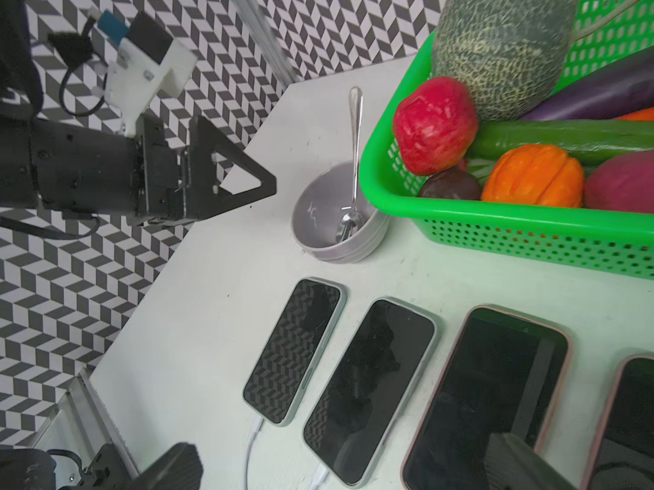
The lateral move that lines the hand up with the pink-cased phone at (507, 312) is 15.0 centimetres right.
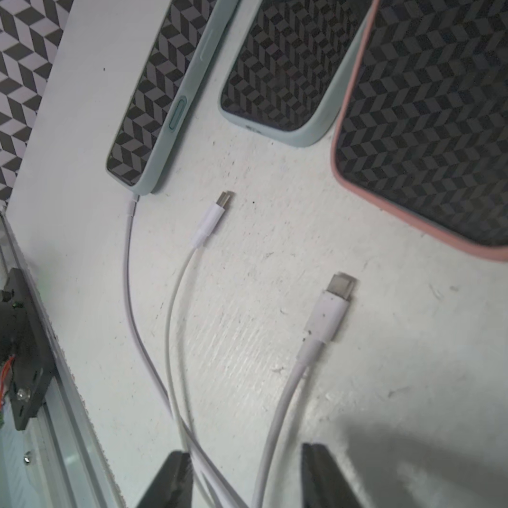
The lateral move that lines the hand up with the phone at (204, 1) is 1.0 centimetres left.
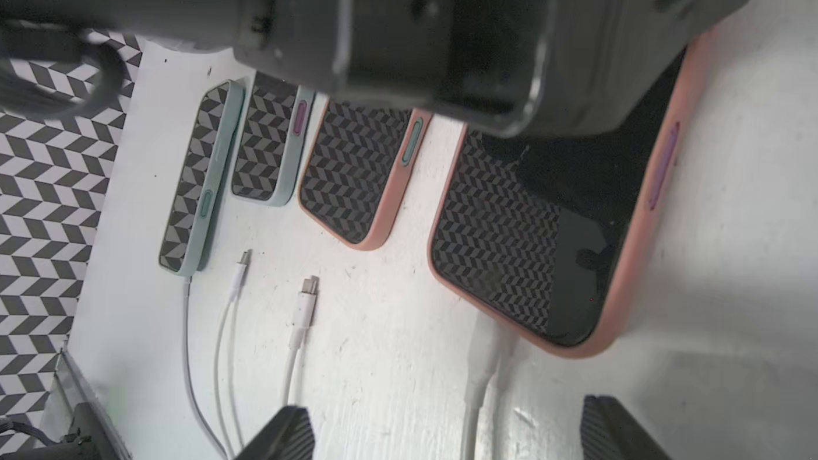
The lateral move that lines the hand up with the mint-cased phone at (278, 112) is 8.4 centimetres left.
